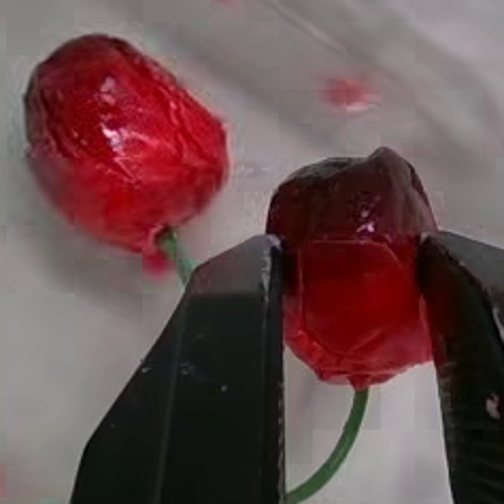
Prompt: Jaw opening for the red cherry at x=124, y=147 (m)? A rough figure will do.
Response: 0.03

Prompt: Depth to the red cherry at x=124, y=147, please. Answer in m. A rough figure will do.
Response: 0.12

